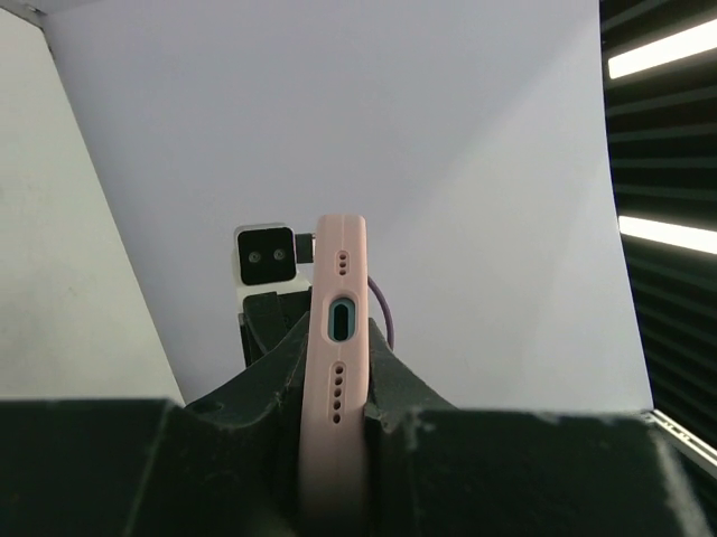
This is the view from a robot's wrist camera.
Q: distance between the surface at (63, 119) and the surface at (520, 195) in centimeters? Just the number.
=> 79.8
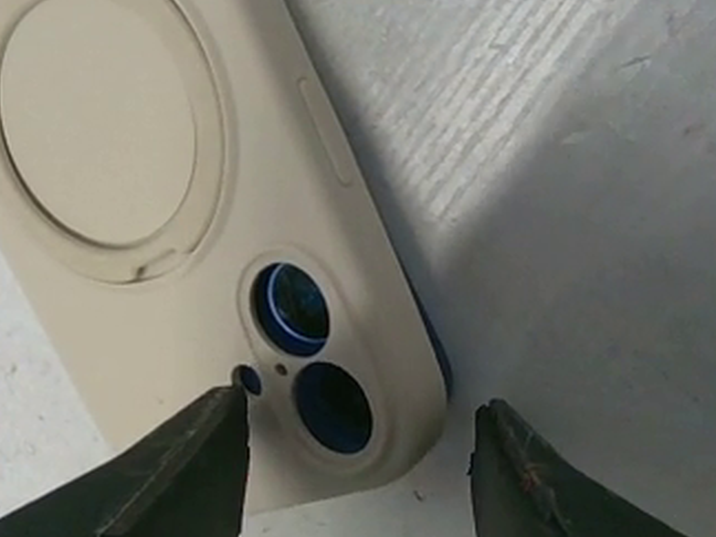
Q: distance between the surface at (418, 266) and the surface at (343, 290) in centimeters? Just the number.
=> 1.5
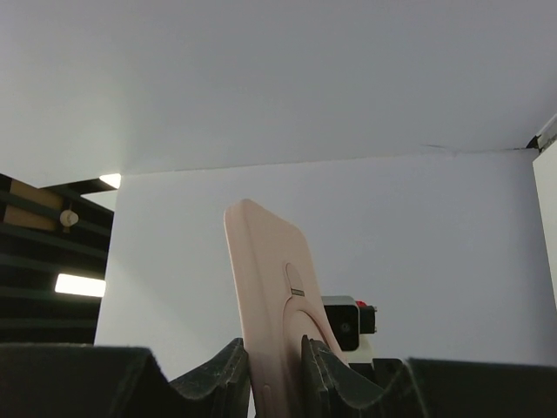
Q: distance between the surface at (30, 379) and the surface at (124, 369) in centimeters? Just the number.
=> 1.0
